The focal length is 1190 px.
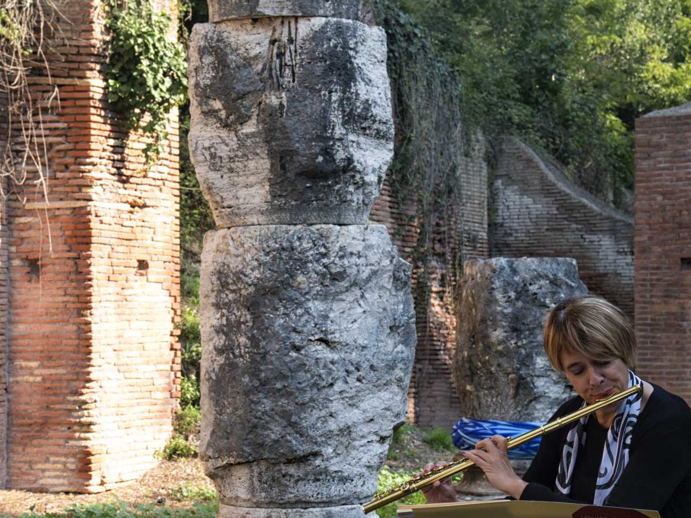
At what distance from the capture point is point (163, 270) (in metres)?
11.4

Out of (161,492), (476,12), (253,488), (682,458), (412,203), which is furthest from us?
(476,12)

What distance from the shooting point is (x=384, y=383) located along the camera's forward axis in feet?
17.4

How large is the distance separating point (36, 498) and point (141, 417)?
4.29ft

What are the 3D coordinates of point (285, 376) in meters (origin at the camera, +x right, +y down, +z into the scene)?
(-0.26, 0.51, 5.13)

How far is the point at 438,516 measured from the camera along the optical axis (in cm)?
325

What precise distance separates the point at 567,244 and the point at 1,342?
1030 centimetres

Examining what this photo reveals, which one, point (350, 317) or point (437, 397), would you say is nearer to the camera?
point (350, 317)

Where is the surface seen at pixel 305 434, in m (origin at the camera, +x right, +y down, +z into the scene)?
(-0.17, 0.76, 5.14)

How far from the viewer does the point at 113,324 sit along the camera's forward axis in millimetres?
10655

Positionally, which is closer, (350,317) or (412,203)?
(350,317)

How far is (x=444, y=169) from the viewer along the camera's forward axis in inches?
631

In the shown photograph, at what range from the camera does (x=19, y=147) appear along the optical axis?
10550mm

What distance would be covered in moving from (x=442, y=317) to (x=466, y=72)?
15.4ft

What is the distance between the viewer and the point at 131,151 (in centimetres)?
1096

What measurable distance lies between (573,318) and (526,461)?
5.52 meters

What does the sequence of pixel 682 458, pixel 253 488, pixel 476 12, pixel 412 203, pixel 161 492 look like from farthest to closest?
pixel 476 12 → pixel 412 203 → pixel 161 492 → pixel 253 488 → pixel 682 458

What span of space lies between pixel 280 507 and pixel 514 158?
14342 millimetres

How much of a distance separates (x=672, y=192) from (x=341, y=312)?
26.0ft

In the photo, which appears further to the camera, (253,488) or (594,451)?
(253,488)

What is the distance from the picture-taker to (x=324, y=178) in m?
5.27

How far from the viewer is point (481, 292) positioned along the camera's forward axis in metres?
9.25

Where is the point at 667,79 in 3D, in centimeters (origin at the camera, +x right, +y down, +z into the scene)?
(653, -364, 2407)
